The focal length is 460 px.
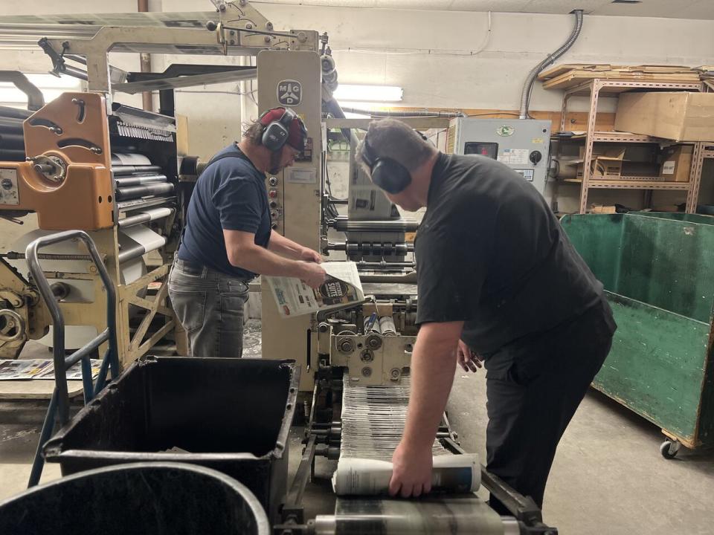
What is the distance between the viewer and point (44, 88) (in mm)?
4070

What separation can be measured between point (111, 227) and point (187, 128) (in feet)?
5.18

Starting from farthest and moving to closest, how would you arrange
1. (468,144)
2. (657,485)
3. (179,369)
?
(468,144) > (657,485) > (179,369)

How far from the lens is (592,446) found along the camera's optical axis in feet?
7.66

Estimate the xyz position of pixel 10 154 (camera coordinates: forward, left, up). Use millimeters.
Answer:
(2309, 1726, 561)

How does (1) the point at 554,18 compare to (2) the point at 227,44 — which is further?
(1) the point at 554,18

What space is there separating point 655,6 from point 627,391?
11.7 feet

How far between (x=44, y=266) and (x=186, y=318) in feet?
3.07

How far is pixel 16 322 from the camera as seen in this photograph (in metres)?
2.28

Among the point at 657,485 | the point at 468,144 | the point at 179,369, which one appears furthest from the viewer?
the point at 468,144

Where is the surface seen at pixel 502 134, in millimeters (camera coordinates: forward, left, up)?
(3889, -1218, 1113)

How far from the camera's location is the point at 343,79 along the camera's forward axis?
434 centimetres

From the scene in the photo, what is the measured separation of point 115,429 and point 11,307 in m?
1.56

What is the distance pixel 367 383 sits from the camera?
2.13 meters

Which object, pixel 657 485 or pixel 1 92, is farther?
pixel 1 92

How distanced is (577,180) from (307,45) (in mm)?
2939

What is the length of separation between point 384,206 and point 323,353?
1074 mm

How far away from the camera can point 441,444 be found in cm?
168

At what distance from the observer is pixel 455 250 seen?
39.3 inches

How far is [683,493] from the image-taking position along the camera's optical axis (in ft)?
6.47

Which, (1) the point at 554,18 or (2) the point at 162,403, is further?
(1) the point at 554,18

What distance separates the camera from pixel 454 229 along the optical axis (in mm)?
1004

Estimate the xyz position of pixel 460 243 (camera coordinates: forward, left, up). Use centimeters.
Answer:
(100, -22, 5)
